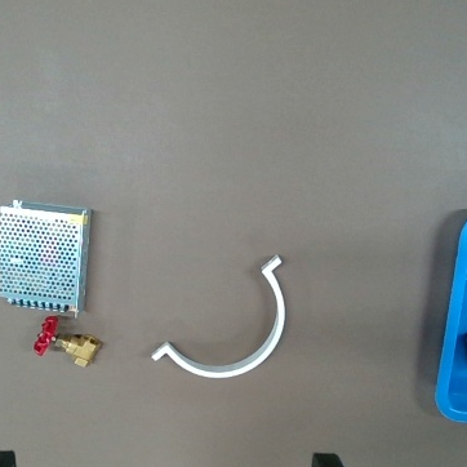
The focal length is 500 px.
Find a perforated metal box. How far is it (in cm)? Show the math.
Position in the image: (43, 238)
Edge pixels: (38, 307), (46, 204)
Apparent size = sqrt((46 - 38)**2 + (307 - 204)**2) = 103 px
Physical size ~ 12.4 cm
Distance = focal length * physical size / apparent size = 500 * 12.4 / 103 = 60.2 cm
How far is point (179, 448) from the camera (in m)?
0.67
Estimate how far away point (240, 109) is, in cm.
58.1
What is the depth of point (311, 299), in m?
0.62
